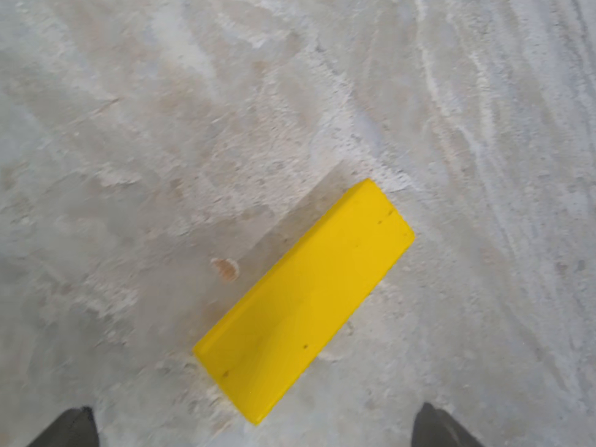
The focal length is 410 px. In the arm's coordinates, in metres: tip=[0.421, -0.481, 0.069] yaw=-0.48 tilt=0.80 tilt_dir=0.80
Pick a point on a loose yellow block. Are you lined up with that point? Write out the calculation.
Loose yellow block: at (304, 302)
Going straight down, the gripper lands at: (221, 393)
Error right in the image ≈ 0.030 m
Error up in the image ≈ 0.028 m
Image right, in the arm's axes = (cos(yaw), sin(yaw)) = (cos(-0.48), sin(-0.48)) = (0.887, -0.462)
Image up, in the arm's axes = (-sin(yaw), cos(yaw)) = (0.462, 0.887)
Move = error right × image right + error up × image up = 0.030 × (0.887, -0.462) + 0.028 × (0.462, 0.887) = (0.040, 0.011) m
New position = tip + move = (0.421, -0.481) + (0.040, 0.011) = (0.461, -0.470) m
Length of the move = √(0.040² + 0.011²) = 0.041 m
Lined up (within 0.02 m)? 0.041 ≥ 0.02, so no
